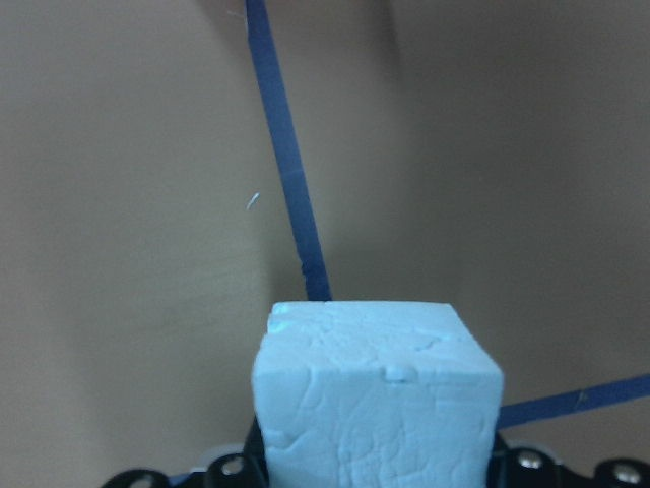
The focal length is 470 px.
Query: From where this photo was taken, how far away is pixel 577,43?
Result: 18.9 centimetres
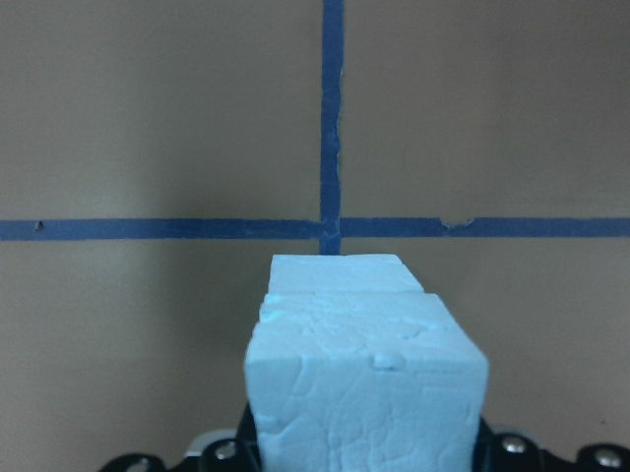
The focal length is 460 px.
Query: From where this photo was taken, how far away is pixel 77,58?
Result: 20.4 centimetres
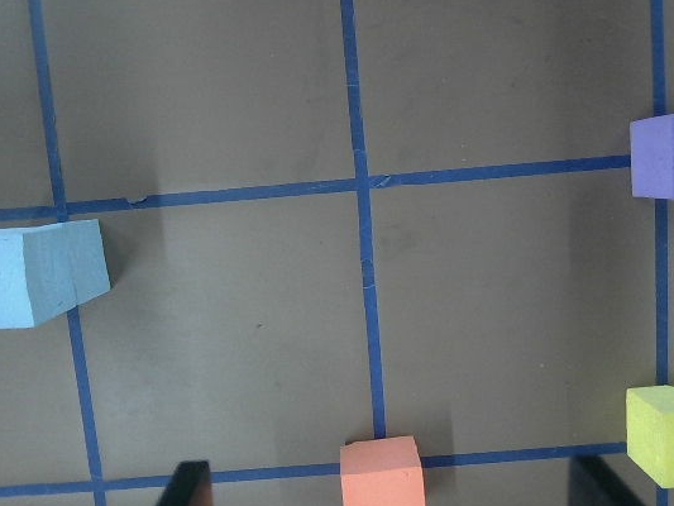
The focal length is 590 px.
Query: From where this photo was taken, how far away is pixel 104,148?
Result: 47.0 centimetres
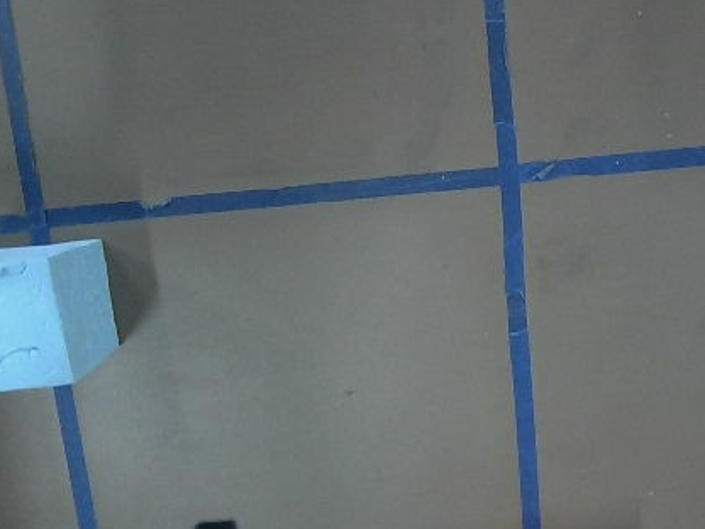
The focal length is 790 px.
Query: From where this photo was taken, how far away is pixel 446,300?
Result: 41.0 centimetres
